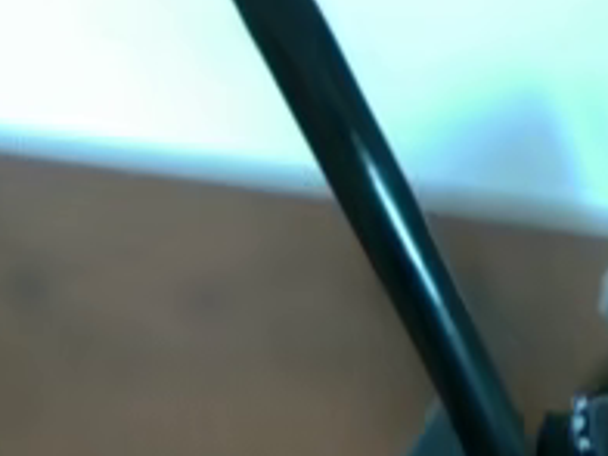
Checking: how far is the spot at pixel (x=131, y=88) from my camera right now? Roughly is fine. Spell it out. Six hundred sixty-nine millimetres.
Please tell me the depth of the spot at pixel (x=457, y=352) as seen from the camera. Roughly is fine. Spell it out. Eighty-two millimetres.
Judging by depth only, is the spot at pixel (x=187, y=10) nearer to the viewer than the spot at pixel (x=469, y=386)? No.
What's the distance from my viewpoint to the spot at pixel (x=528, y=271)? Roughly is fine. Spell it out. Eight hundred twenty-seven millimetres.
